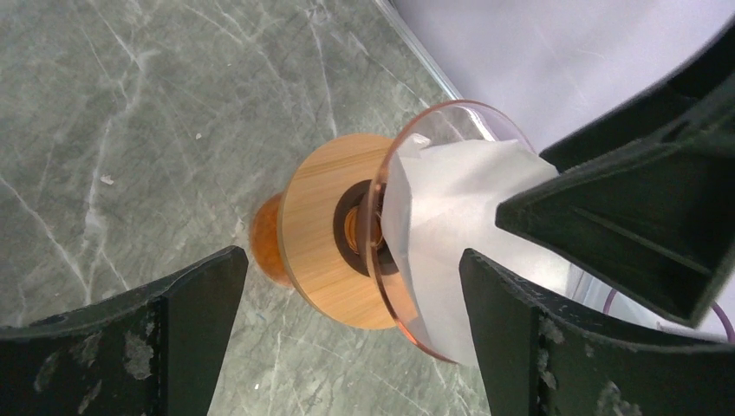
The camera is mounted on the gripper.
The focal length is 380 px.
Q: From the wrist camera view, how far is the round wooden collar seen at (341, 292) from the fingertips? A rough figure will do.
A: approx. 7 cm
